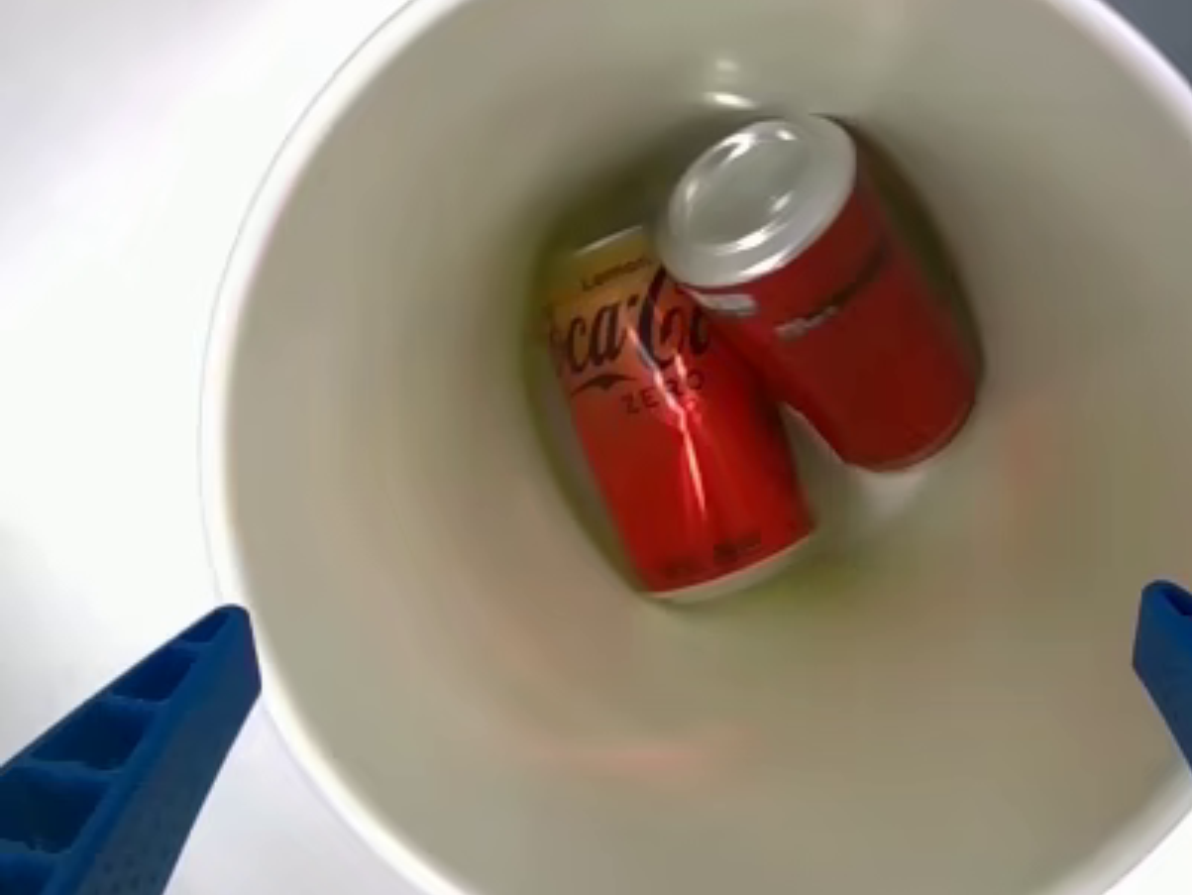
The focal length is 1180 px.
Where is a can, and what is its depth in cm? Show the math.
Position in the image: (795, 245)
Endpoints: (741, 346), (908, 249)
Span in pixels = sqrt((908 - 741)**2 + (346 - 249)**2) = 193 px
Actual span ~ 6.0 cm
Distance = focal length * actual span / span in pixels = 1180 * 6.0 / 193 = 36.7 cm
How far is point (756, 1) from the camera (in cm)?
26.3
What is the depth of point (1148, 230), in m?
0.250
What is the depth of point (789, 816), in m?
0.273
